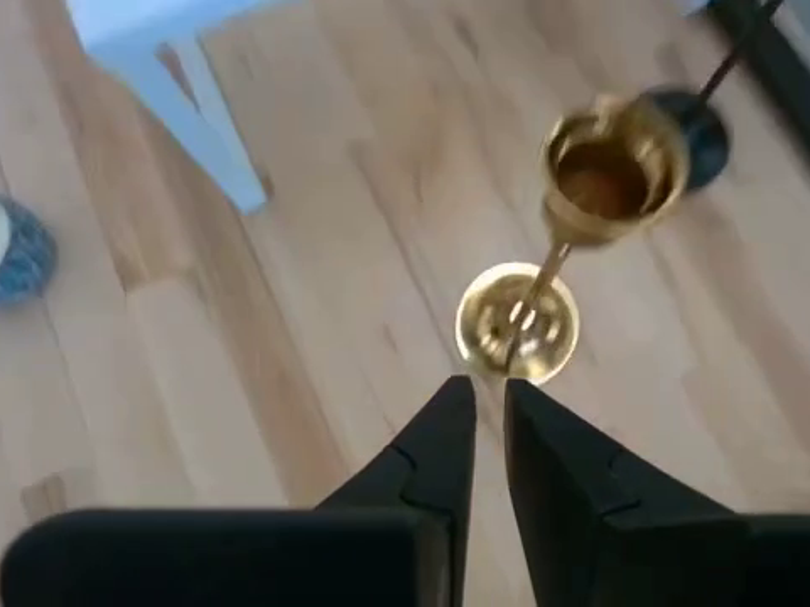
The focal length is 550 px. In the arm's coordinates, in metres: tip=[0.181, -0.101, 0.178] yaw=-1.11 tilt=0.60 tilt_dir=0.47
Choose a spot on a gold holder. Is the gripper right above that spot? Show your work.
Gold holder: pixel (615, 150)
Where the gripper would land: (457, 427)
Gap right in the picture ≈ 0.031 m
Gap up in the picture ≈ 0.057 m
Picture right, in the arm's axes = (cos(yaw), sin(yaw)) = (cos(-1.11), sin(-1.11)) = (0.445, -0.896)
Picture up, in the arm's axes = (-sin(yaw), cos(yaw)) = (0.896, 0.445)
Move = gap right * picture right + gap up * picture up = 0.031 * (0.445, -0.896) + 0.057 * (0.896, 0.445) = (0.065, -0.002) m
New position = tip + move = (0.181, -0.101) + (0.065, -0.002) = (0.246, -0.103) m
Distance to move = sqrt(0.065^2 + (-0.002)^2) = 0.065 m
Lined up (within 0.02 m)? 0.065 >= 0.02, so no
